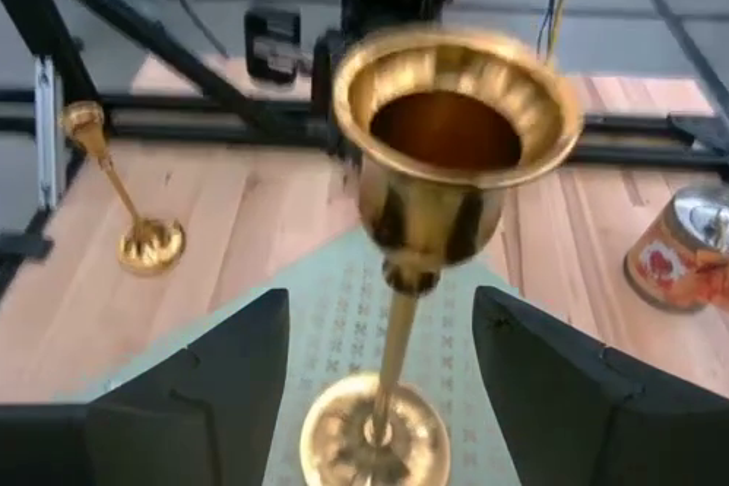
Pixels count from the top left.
Estimate how far the gold candle stick holder at (154, 238) sits to the left or right of the gripper tips. Use meters.
left by 0.196 m
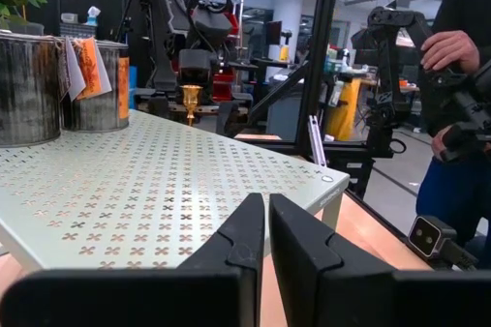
Estimate how far the tin can at (2, 62) sits to the left or right of the gripper tips. Use meters.
left by 0.199 m
